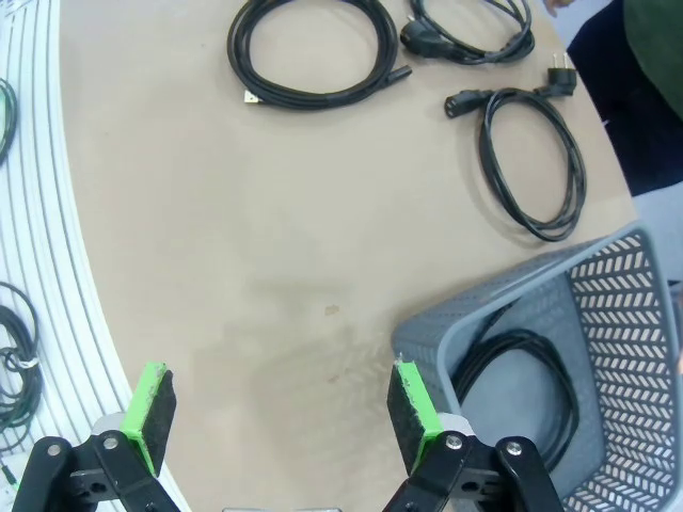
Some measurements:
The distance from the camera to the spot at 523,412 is 342 mm.
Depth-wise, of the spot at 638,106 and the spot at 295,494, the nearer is the spot at 295,494.
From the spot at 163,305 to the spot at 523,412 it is 351 mm.
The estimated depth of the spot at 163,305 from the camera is 298 mm.
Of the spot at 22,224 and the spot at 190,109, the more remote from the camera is the spot at 22,224.
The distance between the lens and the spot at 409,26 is 330 mm.
